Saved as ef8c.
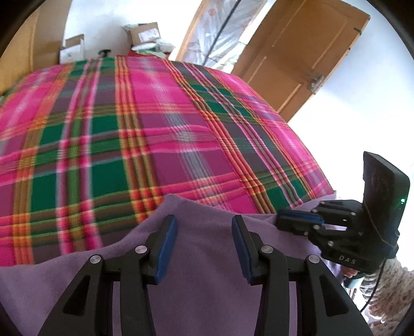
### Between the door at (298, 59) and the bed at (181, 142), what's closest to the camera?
The bed

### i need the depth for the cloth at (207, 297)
10.2 cm

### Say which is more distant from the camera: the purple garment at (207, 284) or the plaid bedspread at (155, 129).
The plaid bedspread

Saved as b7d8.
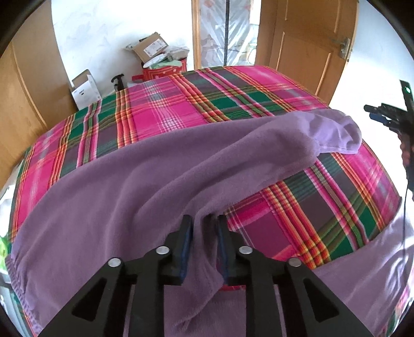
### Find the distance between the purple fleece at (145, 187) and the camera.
14.3 cm

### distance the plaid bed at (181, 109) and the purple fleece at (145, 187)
15.1 cm

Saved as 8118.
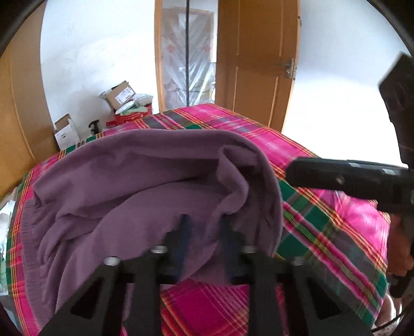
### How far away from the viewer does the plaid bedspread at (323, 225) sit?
18.8 cm

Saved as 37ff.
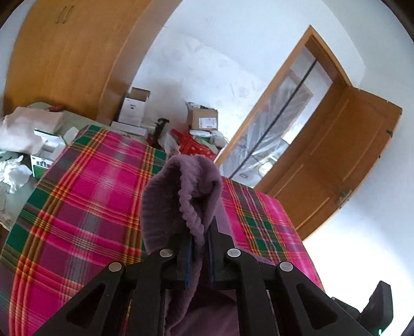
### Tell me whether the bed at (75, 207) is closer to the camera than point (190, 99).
Yes

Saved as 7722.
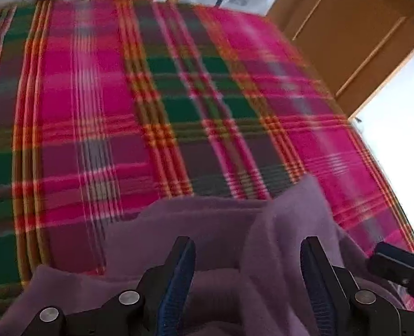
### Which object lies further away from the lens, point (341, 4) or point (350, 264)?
Point (341, 4)

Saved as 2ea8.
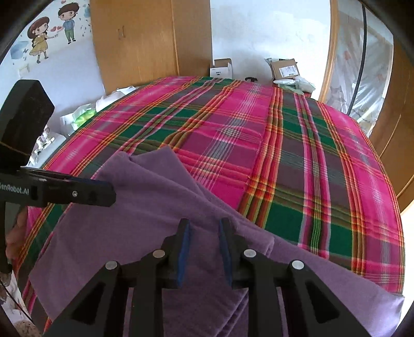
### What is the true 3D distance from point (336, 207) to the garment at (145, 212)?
21.3 cm

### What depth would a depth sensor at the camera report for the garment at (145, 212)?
13.2 cm

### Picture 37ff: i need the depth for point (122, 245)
20.3 cm

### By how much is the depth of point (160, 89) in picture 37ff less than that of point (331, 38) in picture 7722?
18.0 cm

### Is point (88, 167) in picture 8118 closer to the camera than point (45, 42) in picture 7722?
Yes

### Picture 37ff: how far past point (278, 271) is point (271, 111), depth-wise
161.2 cm

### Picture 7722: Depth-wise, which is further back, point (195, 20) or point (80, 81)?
Point (195, 20)

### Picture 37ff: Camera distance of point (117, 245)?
19.8 cm

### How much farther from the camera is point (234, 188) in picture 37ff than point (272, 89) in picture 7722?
16.7 cm

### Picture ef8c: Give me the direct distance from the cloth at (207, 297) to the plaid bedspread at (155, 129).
18.9 cm

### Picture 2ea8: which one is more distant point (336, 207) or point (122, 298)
Point (336, 207)

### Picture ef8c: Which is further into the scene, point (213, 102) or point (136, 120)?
Point (213, 102)

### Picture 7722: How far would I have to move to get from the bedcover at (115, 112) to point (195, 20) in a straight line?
24.6 cm

